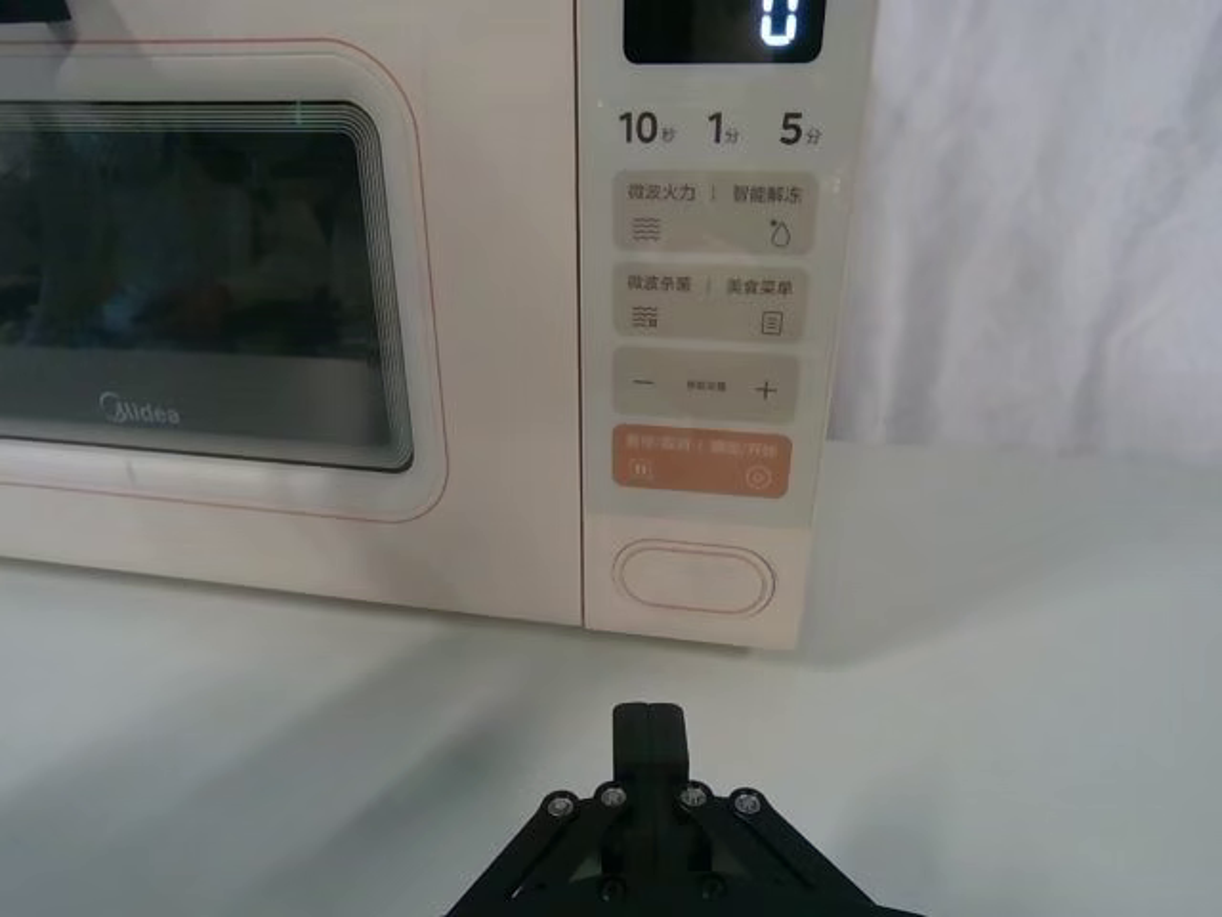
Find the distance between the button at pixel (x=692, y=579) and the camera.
10.6 inches.

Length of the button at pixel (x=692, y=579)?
2.3 inches.

